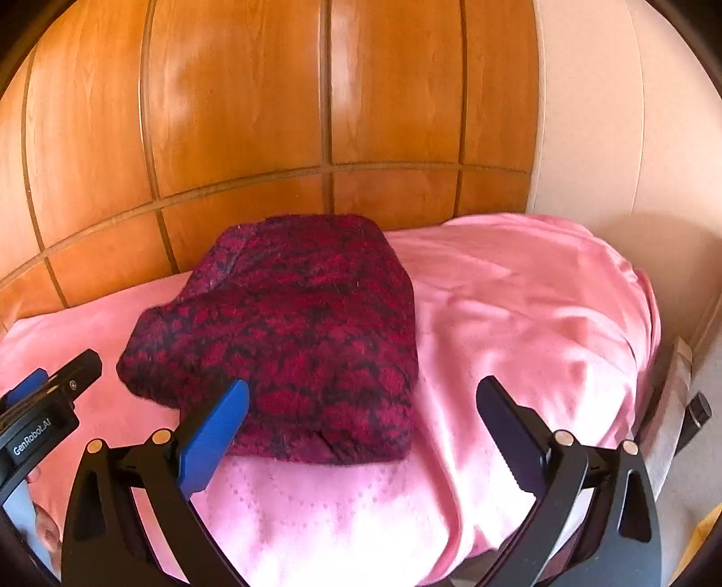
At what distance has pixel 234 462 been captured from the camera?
20.1cm

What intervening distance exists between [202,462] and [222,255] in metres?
0.217

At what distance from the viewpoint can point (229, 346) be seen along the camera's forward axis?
159 millimetres

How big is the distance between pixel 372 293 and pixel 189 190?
58.7cm

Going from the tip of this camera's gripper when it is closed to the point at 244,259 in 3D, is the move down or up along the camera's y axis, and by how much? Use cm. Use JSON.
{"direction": "up", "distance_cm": 8.0}

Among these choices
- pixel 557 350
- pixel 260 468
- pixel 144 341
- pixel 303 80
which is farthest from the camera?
pixel 303 80

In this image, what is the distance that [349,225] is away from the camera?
290 mm

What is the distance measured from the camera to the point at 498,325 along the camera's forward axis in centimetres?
34.6

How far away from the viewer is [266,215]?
64.5 centimetres

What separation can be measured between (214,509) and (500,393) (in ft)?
0.756

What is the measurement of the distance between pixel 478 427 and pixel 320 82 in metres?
0.759

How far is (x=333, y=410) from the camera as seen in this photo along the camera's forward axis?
0.492 ft

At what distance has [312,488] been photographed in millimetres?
191

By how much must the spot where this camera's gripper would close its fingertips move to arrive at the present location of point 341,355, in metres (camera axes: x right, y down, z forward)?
(-0.013, -0.007, 0.037)

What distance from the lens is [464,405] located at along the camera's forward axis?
0.833 ft

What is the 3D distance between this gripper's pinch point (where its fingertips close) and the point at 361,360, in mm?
40

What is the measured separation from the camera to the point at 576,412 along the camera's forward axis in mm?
231

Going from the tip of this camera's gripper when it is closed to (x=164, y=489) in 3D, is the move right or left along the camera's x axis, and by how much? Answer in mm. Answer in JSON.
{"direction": "left", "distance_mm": 49}

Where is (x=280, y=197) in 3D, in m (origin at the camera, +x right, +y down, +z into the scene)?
(-0.203, -0.273, 0.639)

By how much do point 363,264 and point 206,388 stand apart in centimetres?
15.7

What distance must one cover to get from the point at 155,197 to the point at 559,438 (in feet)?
2.508

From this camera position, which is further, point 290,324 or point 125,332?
point 125,332

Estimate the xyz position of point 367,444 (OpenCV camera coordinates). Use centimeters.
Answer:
(0.4, 9.1, 16.8)

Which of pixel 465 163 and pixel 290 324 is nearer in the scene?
pixel 290 324

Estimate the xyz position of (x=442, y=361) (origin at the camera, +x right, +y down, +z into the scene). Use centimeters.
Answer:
(9.1, 6.2, 30.1)

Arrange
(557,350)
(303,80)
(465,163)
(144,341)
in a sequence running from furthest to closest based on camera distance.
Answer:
(465,163) > (303,80) > (557,350) > (144,341)

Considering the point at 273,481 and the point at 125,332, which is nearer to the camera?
the point at 273,481
